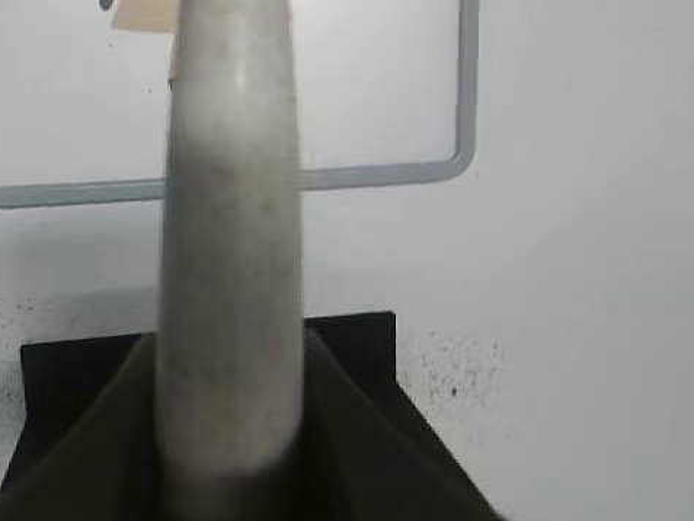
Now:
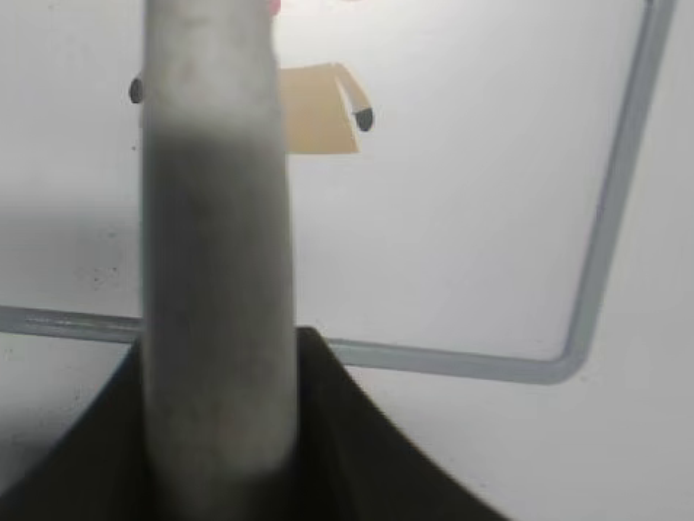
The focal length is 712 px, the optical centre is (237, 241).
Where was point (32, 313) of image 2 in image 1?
[57, 188]
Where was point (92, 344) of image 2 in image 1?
[106, 208]
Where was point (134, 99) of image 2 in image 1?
[104, 7]
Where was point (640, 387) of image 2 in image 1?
[518, 172]
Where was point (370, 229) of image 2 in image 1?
[298, 81]
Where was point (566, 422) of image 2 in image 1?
[468, 209]
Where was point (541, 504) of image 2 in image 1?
[461, 275]
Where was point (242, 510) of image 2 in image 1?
moved
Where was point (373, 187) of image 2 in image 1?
[295, 48]
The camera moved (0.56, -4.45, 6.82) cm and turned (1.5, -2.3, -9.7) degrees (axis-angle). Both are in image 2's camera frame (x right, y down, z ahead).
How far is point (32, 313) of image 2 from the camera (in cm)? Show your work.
Match in image 1: (57, 188)
Lens distortion: small
Without the rotation = (57, 188) rotated by (-1.5, 2.3, 9.7) degrees = (97, 180)
Parallax in y = 180 − 313 = -133 px
Pixels from centre = 180 − 241 = -61 px
Depth = (focal length × move down − pixels from centre × move ahead) / parallax = (712 × (-4.45) − (-61) × 6.82) / (-133) = (-3168.4 − (-416.02)) / (-133) = -2752.38 / (-133) = 20.7 cm
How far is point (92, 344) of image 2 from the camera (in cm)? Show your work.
Match in image 1: (106, 208)
Lens distortion: small
Without the rotation = (106, 208) rotated by (-1.5, 2.3, 9.7) degrees = (141, 208)
Parallax in y = 208 − 344 = -136 px
Pixels from centre = 208 − 241 = -33 px
Depth = (focal length × move down − pixels from centre × move ahead) / parallax = (712 × (-4.45) − (-33) × 6.82) / (-136) = (-3168.4 − (-225.06)) / (-136) = -2943.34 / (-136) = 21.6 cm
